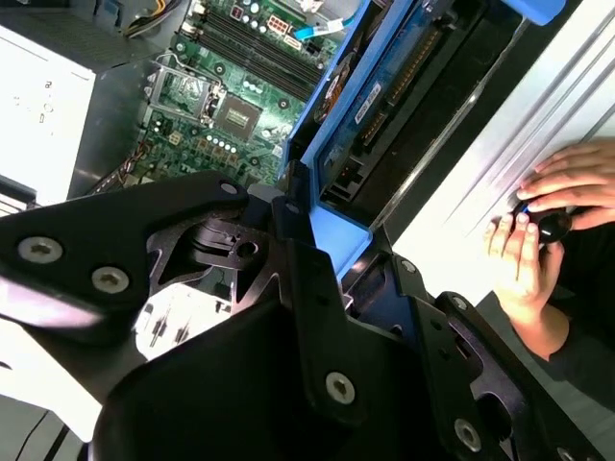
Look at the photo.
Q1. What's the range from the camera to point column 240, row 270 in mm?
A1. Approximately 110 millimeters

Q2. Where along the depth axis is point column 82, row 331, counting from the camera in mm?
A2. Approximately 63 millimeters

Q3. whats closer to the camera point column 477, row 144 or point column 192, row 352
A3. Point column 192, row 352

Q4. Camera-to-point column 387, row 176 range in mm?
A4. Approximately 133 millimeters

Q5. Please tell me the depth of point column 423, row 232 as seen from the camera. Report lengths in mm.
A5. Approximately 515 millimeters

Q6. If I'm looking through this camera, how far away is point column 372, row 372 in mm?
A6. Approximately 80 millimeters

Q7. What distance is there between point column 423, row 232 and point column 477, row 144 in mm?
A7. Approximately 131 millimeters

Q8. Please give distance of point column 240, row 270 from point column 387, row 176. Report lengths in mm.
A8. Approximately 61 millimeters

